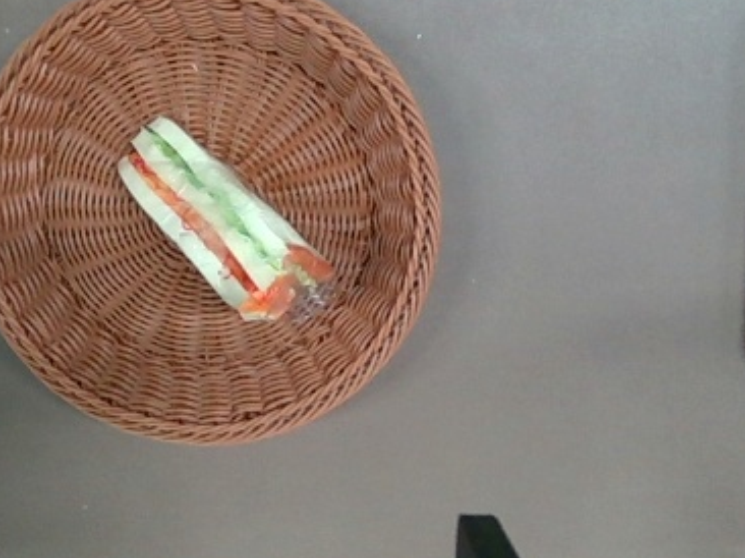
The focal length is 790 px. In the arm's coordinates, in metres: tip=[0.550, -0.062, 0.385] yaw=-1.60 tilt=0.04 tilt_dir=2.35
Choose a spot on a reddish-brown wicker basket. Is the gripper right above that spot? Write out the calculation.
Reddish-brown wicker basket: pixel (19, 241)
Spot straight below the gripper: (274, 280)
Error right in the image ≈ -0.170 m
Error up in the image ≈ 0.007 m
Image right, in the arm's axes = (cos(yaw), sin(yaw)) = (cos(-1.60), sin(-1.60)) = (-0.029, -1.000)
Image up, in the arm's axes = (-sin(yaw), cos(yaw)) = (1.000, -0.029)
Move = error right × image right + error up × image up = -0.170 × (-0.029, -1.000) + 0.007 × (1.000, -0.029) = (0.012, 0.170) m
Goal = tip + move = (0.550, -0.062) + (0.012, 0.170) = (0.562, 0.108) m
Distance to move = √(0.012² + 0.170²) = 0.170 m
Lined up (within 0.02 m)? 0.170 ≥ 0.02, so no
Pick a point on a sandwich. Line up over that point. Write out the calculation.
Sandwich: pixel (222, 225)
Spot straight below the gripper: (274, 280)
Error right in the image ≈ -0.029 m
Error up in the image ≈ 0.026 m
Image right, in the arm's axes = (cos(yaw), sin(yaw)) = (cos(-1.60), sin(-1.60)) = (-0.029, -1.000)
Image up, in the arm's axes = (-sin(yaw), cos(yaw)) = (1.000, -0.029)
Move = error right × image right + error up × image up = -0.029 × (-0.029, -1.000) + 0.026 × (1.000, -0.029) = (0.027, 0.028) m
Goal = tip + move = (0.550, -0.062) + (0.027, 0.028) = (0.577, -0.034) m
Distance to move = √(0.027² + 0.028²) = 0.039 m
Lined up to begin with (within 0.02 m)? 0.039 ≥ 0.02, so no
